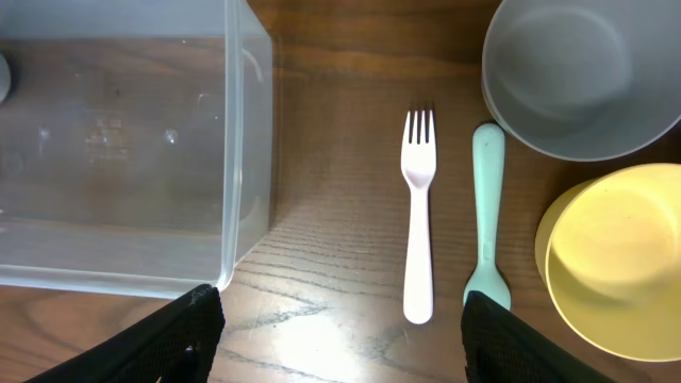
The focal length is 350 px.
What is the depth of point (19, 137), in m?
0.303
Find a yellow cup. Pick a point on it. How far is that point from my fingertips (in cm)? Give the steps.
Where the fingertips would meet: pixel (336, 316), depth ≈ 9.5 cm
Yellow cup: pixel (609, 232), depth ≈ 24.6 cm
Ahead = object depth - fingertip depth = 24.6 - 9.5 = 15.1 cm
Right of the fingertips ≈ 19.5 cm
Down from the fingertips ≈ -0.4 cm
Distance = √(ahead² + right² + down²) = √(15.1² + 19.5² + (-0.4)²) = 24.7 cm
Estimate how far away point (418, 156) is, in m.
0.257
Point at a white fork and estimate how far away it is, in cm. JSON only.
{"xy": [419, 154], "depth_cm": 25.7}
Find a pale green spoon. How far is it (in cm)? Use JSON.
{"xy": [485, 282], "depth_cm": 25.8}
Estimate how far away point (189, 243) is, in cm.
29.0
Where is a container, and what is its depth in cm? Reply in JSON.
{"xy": [135, 106], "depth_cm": 28.6}
